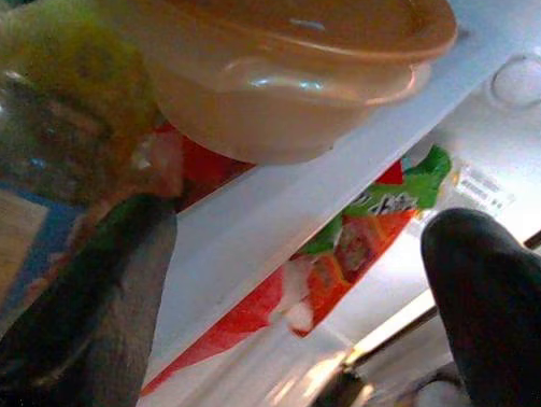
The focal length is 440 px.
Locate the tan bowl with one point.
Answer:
[275, 47]

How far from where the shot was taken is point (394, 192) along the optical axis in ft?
1.24

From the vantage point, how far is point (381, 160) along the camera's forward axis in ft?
0.67

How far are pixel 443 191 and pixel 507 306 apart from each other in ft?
1.38

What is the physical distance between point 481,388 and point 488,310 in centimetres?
1.6

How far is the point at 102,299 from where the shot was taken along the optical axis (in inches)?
2.48

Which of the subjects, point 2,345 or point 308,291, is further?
point 308,291

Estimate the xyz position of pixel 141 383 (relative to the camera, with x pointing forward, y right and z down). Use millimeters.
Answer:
(84, -25, 35)

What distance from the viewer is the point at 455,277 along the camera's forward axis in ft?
0.28

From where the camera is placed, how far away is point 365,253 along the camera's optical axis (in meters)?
0.44

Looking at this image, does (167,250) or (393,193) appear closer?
(167,250)

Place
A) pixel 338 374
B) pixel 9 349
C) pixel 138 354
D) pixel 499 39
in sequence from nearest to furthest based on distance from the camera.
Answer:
1. pixel 9 349
2. pixel 138 354
3. pixel 499 39
4. pixel 338 374

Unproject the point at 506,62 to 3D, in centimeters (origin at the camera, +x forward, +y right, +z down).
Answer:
(36.8, 19.8, -11.8)

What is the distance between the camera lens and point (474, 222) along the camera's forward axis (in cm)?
9.0

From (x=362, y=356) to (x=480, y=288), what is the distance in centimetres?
65.3

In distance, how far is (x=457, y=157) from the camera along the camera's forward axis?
43.7 cm

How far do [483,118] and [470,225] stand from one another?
1.185ft

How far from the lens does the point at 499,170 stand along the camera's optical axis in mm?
423
